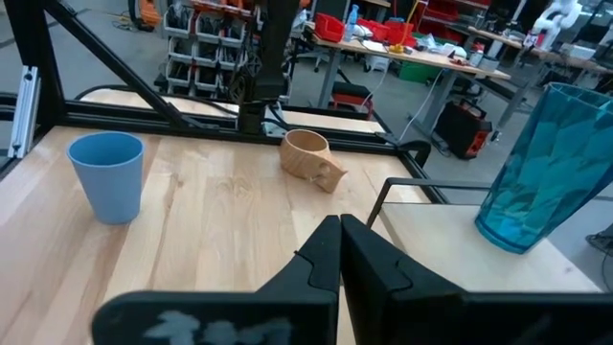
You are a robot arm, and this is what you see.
Forward gap along the gripper's axis between gripper tips and the teal tumbler at (556, 172)? (in inches) Leave out the unit. 6.3
How much lateral travel brings the tool tip in line with the teal tumbler at (556, 172)? (in inches) Leave out the unit. Count right as positive. 8.3
Relative to my gripper, is the blue cup at (105, 152) on the left or the right? left
How far ahead, along the approach direction, is the blue cup at (105, 152) from the gripper fingers? (in inches) Leave out the unit. 11.6
